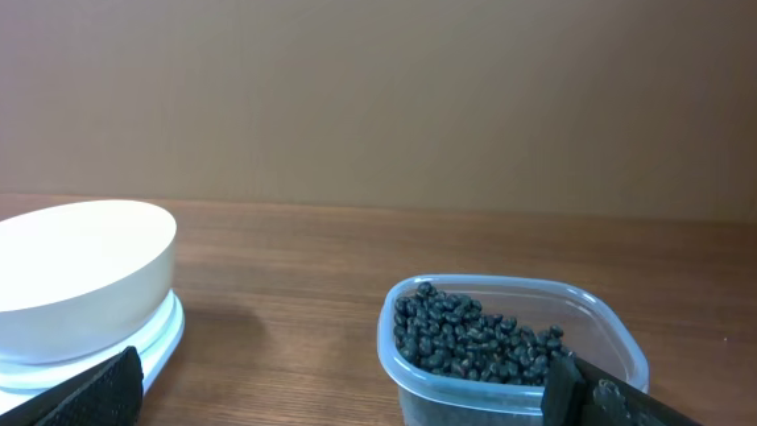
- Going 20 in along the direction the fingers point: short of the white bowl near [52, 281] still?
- No
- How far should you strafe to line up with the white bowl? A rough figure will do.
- 10 in to the left
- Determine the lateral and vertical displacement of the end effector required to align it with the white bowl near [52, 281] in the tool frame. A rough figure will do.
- 10 in to the left; 5 in down
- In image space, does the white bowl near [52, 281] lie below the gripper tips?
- No
